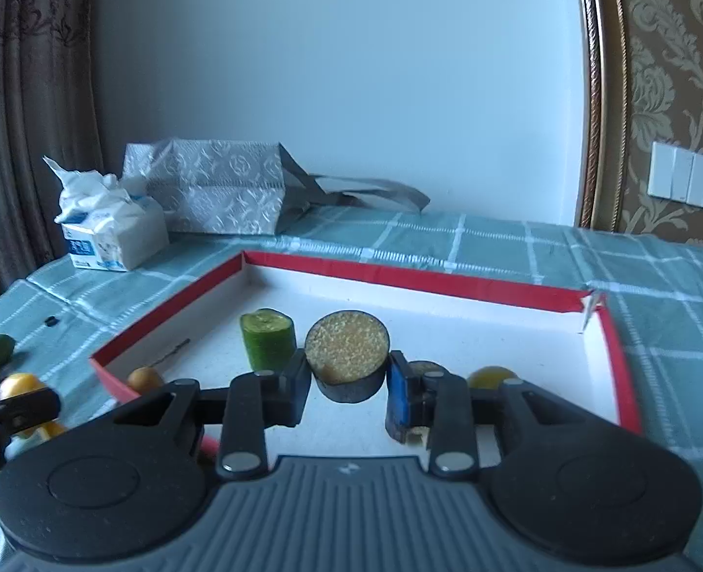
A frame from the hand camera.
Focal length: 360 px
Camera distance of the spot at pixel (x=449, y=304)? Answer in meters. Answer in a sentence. From the lens, the spot at pixel (x=449, y=304) is about 0.281 meters away.
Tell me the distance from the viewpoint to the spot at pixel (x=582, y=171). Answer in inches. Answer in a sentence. The distance from the camera to the spot at pixel (x=582, y=171) is 18.3 inches.
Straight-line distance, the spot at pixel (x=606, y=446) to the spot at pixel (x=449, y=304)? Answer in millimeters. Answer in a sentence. The direct distance between the spot at pixel (x=606, y=446) and the spot at pixel (x=449, y=304) works out to 231 millimeters.
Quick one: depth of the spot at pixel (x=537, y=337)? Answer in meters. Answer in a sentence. The distance between the lens and the spot at pixel (x=537, y=337) is 0.247 meters.
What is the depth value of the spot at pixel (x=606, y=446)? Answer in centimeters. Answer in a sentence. The spot at pixel (x=606, y=446) lies at roughly 5.3 centimeters from the camera.
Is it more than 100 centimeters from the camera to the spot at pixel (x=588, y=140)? no
